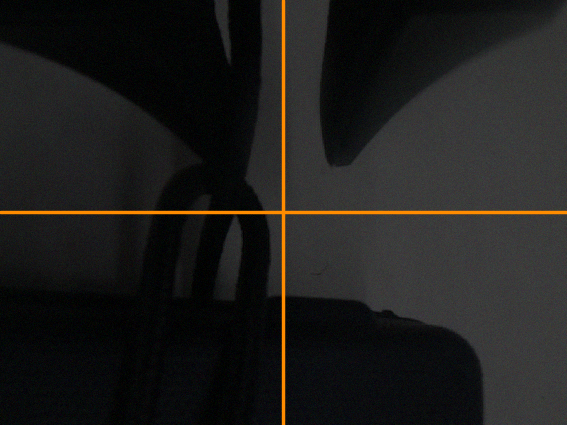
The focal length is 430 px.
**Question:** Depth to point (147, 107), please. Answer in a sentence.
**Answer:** Its depth is about 8.1 centimeters.

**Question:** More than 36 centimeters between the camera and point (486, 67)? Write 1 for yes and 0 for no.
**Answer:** 0

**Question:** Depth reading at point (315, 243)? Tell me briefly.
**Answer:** Approximately 16.4 centimeters.

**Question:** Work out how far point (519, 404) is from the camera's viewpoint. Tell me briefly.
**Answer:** 19.8 centimeters, roughly.

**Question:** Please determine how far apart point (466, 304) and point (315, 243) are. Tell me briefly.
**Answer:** Close to 7.6 centimeters.

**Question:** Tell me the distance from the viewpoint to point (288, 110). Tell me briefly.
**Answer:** Maybe 16.2 centimeters.

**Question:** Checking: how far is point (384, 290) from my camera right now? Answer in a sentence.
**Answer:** I'd estimate 17.4 centimeters.

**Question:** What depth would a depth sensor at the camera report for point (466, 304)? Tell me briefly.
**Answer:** Around 18.9 centimeters.

